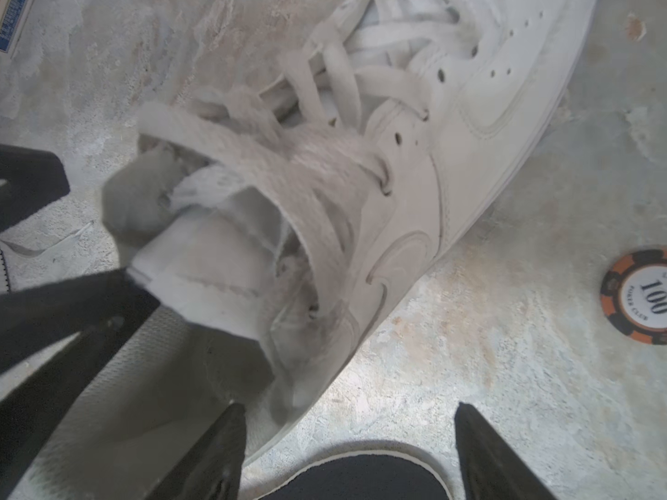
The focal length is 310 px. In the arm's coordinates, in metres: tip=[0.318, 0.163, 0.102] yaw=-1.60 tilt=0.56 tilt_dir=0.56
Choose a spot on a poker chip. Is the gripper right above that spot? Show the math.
Poker chip: at (657, 287)
Where the gripper would land: (401, 336)
Gap right in the picture ≈ 0.115 m
Gap up in the picture ≈ 0.032 m
Picture right, in the arm's axes = (cos(yaw), sin(yaw)) = (cos(-1.60), sin(-1.60)) = (-0.029, -1.000)
Picture up, in the arm's axes = (-sin(yaw), cos(yaw)) = (1.000, -0.029)
Move = gap right × picture right + gap up × picture up = 0.115 × (-0.029, -1.000) + 0.032 × (1.000, -0.029) = (0.029, -0.116) m
Target = tip + move = (0.318, 0.163) + (0.029, -0.116) = (0.347, 0.047) m
Distance to move = √(0.029² + (-0.116)²) = 0.120 m
Lined up (within 0.02 m)? 0.120 ≥ 0.02, so no
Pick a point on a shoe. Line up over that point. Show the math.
Shoe: at (459, 22)
Where the gripper would land: (401, 336)
Gap right in the picture ≈ 0.030 m
Gap up in the picture ≈ 0.123 m
Picture right, in the arm's axes = (cos(yaw), sin(yaw)) = (cos(-1.60), sin(-1.60)) = (-0.029, -1.000)
Picture up, in the arm's axes = (-sin(yaw), cos(yaw)) = (1.000, -0.029)
Move = gap right × picture right + gap up × picture up = 0.030 × (-0.029, -1.000) + 0.123 × (1.000, -0.029) = (0.122, -0.034) m
Target = tip + move = (0.318, 0.163) + (0.122, -0.034) = (0.440, 0.129) m
Distance to move = √(0.122² + (-0.034)²) = 0.127 m
Lined up before the move (within 0.02 m)? 0.127 ≥ 0.02, so no
